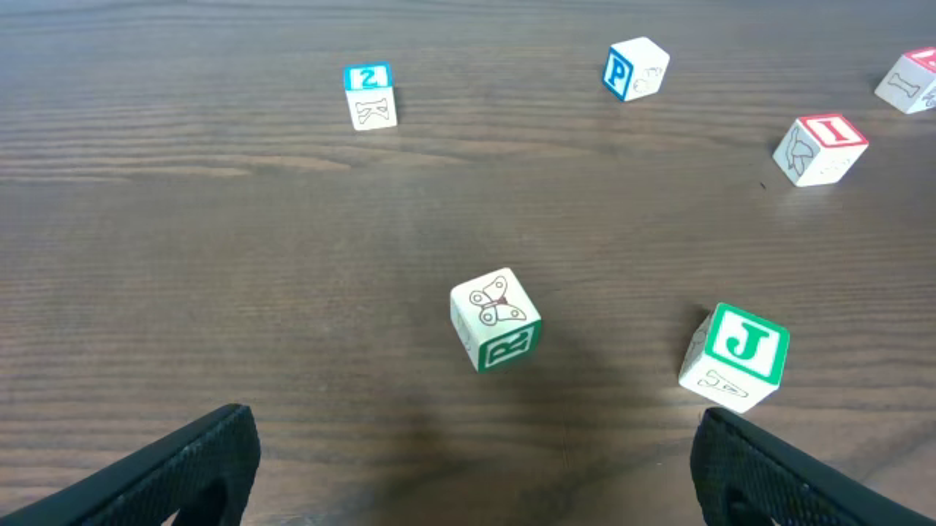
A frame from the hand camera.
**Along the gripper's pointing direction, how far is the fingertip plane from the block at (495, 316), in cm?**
9.9 cm

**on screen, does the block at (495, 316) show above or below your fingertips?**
above

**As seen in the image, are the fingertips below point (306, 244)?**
yes

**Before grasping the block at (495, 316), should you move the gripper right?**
yes

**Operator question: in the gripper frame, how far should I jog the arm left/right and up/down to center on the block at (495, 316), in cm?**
right by 1.1 cm, then down by 3.5 cm

